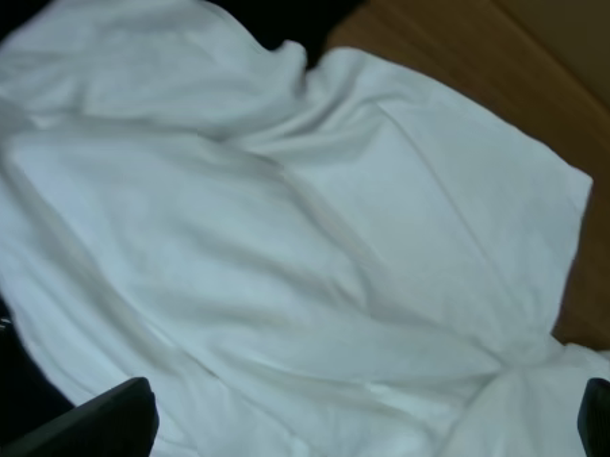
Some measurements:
Please report the distance between the fingertips and the white fabric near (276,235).

About 17.8 cm.

